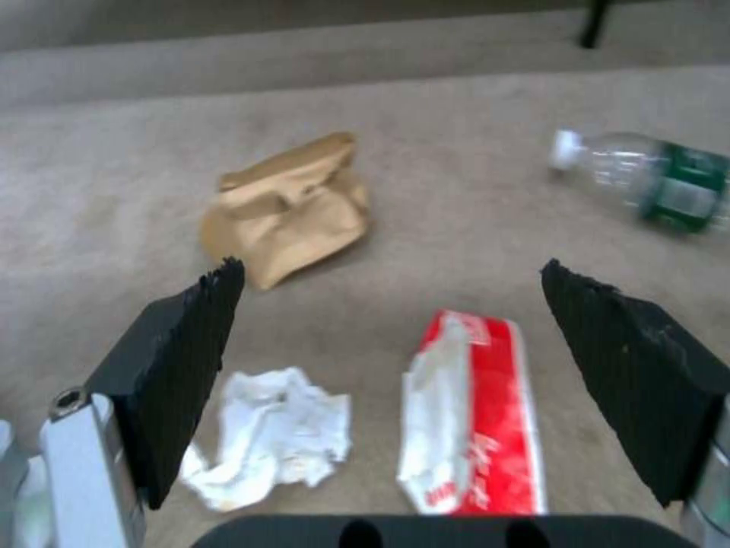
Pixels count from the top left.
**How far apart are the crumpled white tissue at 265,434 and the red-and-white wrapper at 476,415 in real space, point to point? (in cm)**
around 16.0 cm

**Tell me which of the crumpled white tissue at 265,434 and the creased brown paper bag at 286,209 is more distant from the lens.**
the creased brown paper bag

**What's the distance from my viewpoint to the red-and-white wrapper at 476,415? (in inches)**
around 10.6 in

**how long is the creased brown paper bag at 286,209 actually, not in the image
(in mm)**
around 167 mm

